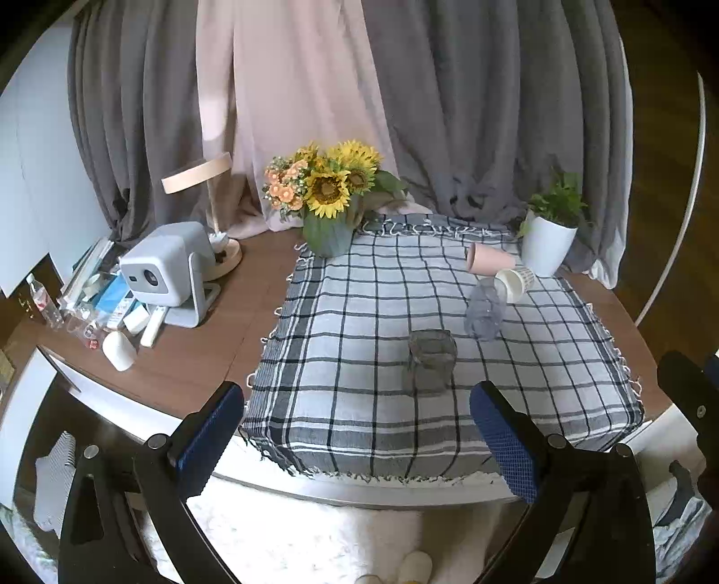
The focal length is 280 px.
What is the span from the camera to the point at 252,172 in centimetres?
68.8

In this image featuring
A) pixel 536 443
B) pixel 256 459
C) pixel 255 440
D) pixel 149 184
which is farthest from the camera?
pixel 149 184

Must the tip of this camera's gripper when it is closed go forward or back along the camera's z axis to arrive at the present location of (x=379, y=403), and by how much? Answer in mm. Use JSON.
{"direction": "forward", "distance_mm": 244}

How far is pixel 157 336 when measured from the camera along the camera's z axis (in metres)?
0.483

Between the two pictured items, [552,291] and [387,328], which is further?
[552,291]

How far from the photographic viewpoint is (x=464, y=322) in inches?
19.10

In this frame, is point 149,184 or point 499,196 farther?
point 149,184

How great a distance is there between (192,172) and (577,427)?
0.843 metres

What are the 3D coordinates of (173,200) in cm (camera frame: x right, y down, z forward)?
(-58.8, -33.3, 69.5)

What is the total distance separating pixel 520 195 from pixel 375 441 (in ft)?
2.453

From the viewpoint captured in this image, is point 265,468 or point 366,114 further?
point 366,114

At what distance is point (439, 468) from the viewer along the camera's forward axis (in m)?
0.355

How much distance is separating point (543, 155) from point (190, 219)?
1.090 metres

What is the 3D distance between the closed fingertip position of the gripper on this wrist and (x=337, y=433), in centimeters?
25.5

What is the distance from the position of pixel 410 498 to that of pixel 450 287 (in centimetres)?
47.3

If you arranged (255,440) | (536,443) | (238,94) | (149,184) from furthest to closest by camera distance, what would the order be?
1. (149,184)
2. (238,94)
3. (255,440)
4. (536,443)

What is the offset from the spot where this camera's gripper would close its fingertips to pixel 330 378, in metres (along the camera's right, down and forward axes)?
(-0.040, 0.078, 0.278)

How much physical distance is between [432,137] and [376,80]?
0.217 m

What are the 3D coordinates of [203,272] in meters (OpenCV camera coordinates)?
(-0.314, -0.065, 0.502)

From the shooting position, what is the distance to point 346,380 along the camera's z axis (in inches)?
16.00

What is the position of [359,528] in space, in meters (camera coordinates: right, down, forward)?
(0.009, 0.789, 0.736)

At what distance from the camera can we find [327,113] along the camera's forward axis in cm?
56.5

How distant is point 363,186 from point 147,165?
0.735 m

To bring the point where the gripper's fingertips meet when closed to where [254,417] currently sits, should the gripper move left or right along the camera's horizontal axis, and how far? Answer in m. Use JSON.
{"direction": "left", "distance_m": 0.150}

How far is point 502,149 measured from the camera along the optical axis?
52.4 cm

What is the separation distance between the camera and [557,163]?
0.498 meters

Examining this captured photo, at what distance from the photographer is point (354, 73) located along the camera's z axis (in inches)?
18.57
